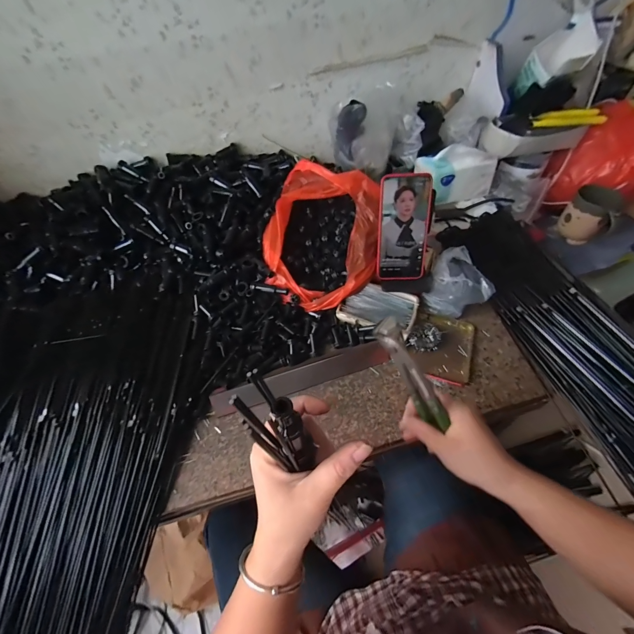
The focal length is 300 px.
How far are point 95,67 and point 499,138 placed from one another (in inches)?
30.72

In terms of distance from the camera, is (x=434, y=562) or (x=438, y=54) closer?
(x=434, y=562)

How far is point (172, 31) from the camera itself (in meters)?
0.517

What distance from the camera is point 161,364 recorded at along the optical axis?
469 millimetres

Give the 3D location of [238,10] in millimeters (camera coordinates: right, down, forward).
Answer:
(-135, -526, 515)

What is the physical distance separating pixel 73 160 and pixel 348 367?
70.5 cm

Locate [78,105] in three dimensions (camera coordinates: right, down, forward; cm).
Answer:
(-44.7, -39.8, 56.3)

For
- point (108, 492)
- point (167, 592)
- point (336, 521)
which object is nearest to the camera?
point (108, 492)

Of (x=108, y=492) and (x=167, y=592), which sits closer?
(x=108, y=492)

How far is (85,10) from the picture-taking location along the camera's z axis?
0.470 metres

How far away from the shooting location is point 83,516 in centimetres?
36.4

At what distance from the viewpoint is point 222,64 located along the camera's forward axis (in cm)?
56.7

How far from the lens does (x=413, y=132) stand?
2.060 feet

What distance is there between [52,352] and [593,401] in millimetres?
794

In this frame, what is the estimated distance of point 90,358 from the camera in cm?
46.3

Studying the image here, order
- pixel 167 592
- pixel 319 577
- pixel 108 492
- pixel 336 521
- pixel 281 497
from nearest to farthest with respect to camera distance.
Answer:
pixel 281 497, pixel 108 492, pixel 319 577, pixel 167 592, pixel 336 521

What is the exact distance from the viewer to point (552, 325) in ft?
1.525

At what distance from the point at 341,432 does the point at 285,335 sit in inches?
7.13

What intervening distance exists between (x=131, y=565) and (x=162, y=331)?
1.010 ft

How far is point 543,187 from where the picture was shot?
0.656 metres

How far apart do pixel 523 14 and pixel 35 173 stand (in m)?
1.074

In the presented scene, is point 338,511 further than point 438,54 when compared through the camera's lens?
Yes

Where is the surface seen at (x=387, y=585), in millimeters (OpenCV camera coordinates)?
(104, 394, 440)
